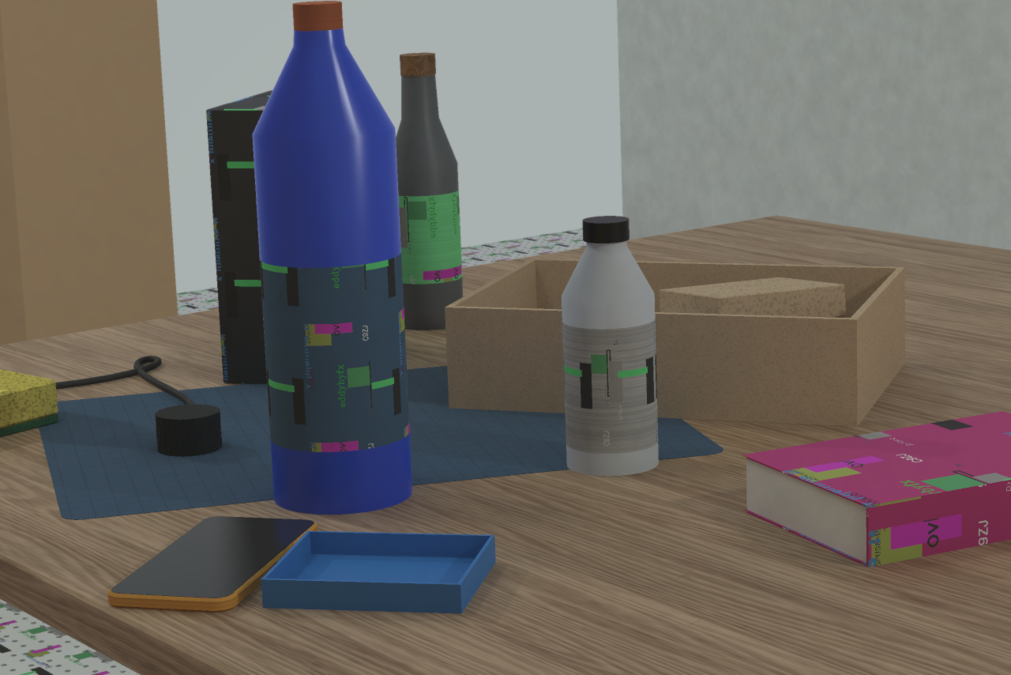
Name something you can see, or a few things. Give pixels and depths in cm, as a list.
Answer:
- phone [210,565]: 132.7 cm

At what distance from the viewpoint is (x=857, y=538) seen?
131.6 cm

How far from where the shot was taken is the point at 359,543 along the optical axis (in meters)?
1.353

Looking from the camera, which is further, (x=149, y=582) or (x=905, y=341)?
(x=905, y=341)

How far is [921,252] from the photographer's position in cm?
226.7

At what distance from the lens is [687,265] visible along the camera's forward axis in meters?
1.834

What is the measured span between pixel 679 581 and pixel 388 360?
256mm

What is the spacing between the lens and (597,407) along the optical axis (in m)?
1.504

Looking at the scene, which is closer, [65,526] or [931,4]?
[65,526]

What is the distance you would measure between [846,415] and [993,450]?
218mm

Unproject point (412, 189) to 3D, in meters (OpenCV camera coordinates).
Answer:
(-0.078, -0.124, 1.966)

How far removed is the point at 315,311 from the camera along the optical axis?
1.422 m

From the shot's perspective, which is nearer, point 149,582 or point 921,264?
point 149,582

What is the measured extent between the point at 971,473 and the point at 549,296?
0.580 m

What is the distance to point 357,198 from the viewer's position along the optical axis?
1.413 meters

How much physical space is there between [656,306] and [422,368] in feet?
0.626

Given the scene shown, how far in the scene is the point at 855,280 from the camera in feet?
5.882

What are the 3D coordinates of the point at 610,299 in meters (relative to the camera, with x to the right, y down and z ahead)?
(0.067, -0.024, 1.490)
